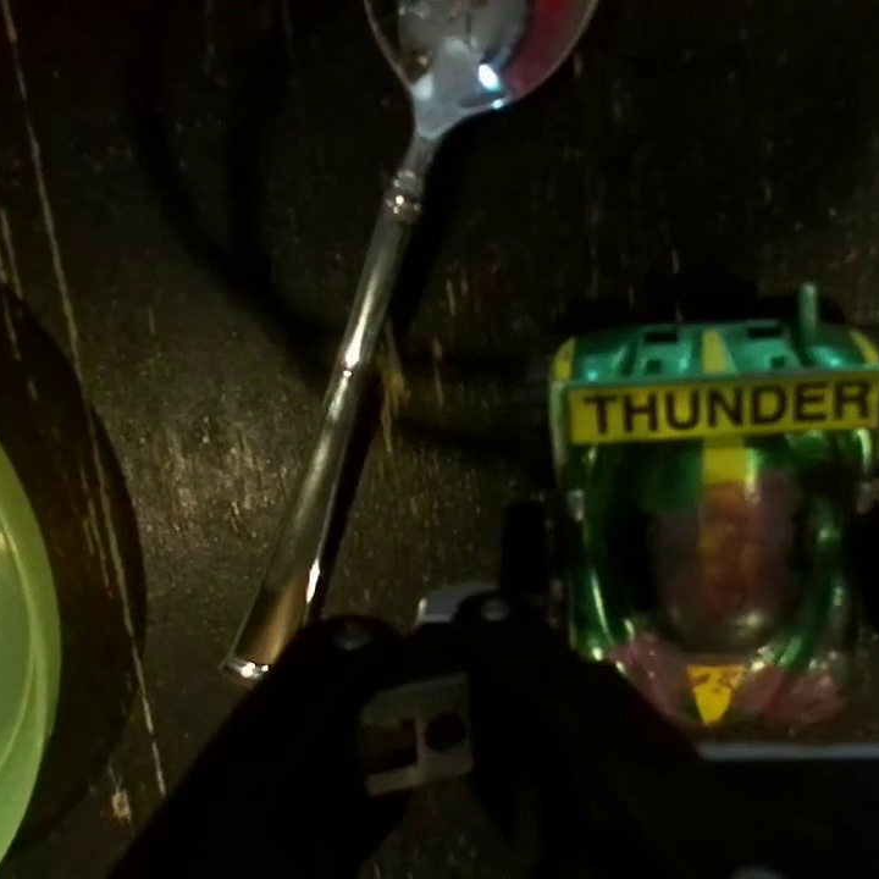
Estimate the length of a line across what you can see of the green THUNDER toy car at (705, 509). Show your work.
Actual size ≈ 4.7 cm
Edge pixels: (561, 514), (856, 505)
Apparent size = sqrt((856 - 561)^2 + (514 - 505)^2) = 295 px
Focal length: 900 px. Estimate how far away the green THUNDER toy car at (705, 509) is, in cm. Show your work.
Distance = focal length * actual size / apparent size = 900 * 4.7 / 295 = 14.3 cm
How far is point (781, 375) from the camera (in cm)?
13.0
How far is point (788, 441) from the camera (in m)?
0.136
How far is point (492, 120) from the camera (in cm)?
16.7
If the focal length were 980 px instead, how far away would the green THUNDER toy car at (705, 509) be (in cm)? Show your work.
Distance = focal length * actual size / apparent size = 980 * 4.7 / 295 = 15.6 cm
